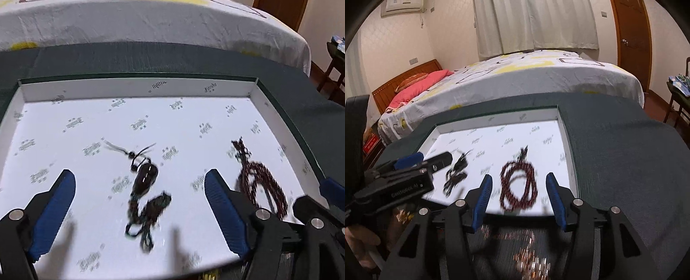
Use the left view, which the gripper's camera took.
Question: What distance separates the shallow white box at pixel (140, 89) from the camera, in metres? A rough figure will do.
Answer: It's about 0.25m away.

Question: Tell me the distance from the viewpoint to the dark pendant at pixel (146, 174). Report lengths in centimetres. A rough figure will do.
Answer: That's 17cm.

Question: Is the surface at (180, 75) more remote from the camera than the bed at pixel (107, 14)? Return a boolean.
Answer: False

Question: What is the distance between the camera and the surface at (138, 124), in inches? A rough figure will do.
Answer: About 9in.

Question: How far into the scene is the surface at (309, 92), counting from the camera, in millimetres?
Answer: The camera is 394mm from the surface at (309, 92).

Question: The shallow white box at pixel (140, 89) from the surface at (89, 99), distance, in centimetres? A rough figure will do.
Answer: Roughly 6cm.

